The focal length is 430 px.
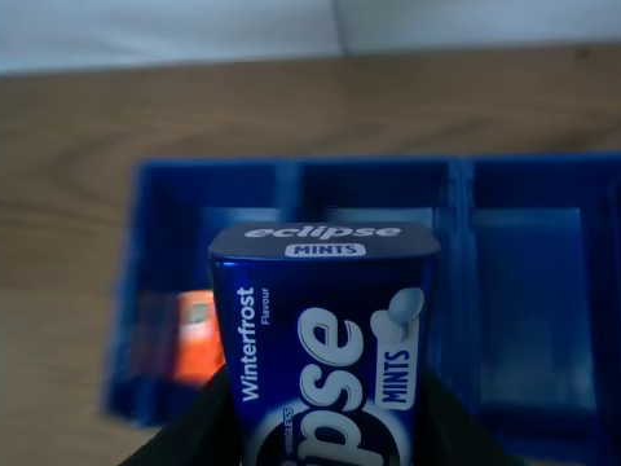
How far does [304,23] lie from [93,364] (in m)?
0.308

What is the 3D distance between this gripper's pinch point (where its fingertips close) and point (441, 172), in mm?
179

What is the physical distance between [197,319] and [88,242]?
0.137 m

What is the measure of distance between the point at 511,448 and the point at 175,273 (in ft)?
0.784

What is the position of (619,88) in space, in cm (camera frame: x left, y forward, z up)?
(-23.6, 30.9, 11.0)

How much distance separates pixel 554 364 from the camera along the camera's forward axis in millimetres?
268

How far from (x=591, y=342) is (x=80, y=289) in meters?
0.386

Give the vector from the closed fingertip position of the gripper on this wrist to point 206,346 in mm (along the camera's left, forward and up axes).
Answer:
(78, 197, -47)

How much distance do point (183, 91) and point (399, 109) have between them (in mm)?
194

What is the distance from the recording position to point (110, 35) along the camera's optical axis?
36.0 centimetres

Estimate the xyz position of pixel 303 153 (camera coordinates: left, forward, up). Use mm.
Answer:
(5, 349, 65)

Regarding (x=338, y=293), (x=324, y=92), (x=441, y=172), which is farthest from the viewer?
(x=324, y=92)

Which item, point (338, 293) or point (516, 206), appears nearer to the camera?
point (338, 293)

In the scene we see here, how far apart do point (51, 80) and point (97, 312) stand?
0.237 m

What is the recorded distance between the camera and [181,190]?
299 millimetres

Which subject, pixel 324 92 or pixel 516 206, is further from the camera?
pixel 324 92

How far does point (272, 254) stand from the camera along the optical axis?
2.75 inches

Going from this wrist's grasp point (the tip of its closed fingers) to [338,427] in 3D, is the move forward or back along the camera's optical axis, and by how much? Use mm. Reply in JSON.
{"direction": "back", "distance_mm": 25}

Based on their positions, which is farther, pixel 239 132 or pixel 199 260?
pixel 239 132

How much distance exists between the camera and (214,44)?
35.7cm

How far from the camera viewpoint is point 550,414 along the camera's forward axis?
26.1 centimetres

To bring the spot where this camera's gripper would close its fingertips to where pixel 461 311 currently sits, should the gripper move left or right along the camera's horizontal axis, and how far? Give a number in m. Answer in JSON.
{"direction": "right", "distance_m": 0.073}

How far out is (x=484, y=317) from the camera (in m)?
0.285

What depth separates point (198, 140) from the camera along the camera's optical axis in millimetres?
372

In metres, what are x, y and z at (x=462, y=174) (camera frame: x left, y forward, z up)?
(-0.086, 0.234, 0.033)

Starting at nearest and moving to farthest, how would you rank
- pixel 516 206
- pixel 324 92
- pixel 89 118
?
pixel 516 206 < pixel 324 92 < pixel 89 118

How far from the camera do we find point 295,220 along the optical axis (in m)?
0.250
